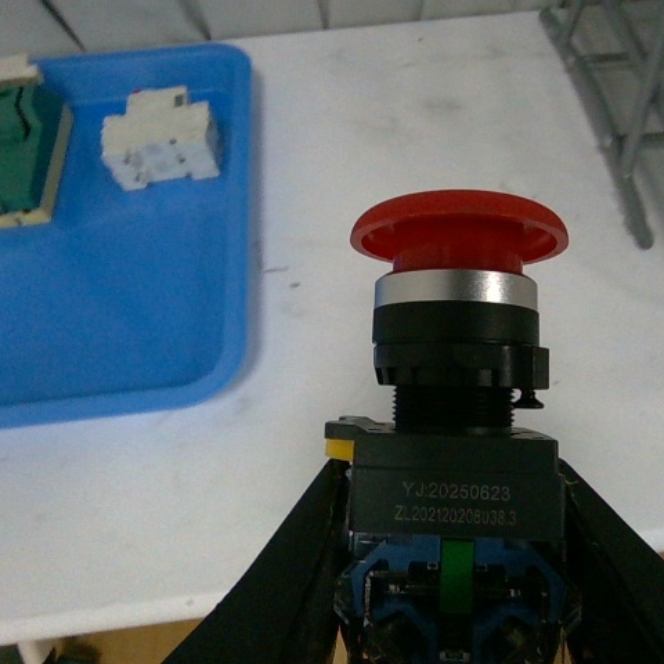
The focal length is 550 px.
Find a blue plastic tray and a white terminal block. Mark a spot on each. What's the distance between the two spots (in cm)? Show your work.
Blue plastic tray: pixel (161, 318), depth ≈ 35.8 cm
White terminal block: pixel (163, 139), depth ≈ 39.4 cm
Difference in the image plane ≈ 13.1 cm
Depth difference = 39.4 − 35.8 = 3.6 cm
Total distance = √(difference in the image plane² + depth difference²) = √(13.1² + 3.6²) = 13.6 cm
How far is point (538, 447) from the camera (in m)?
0.08
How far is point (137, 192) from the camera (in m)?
0.41
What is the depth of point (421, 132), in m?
0.44
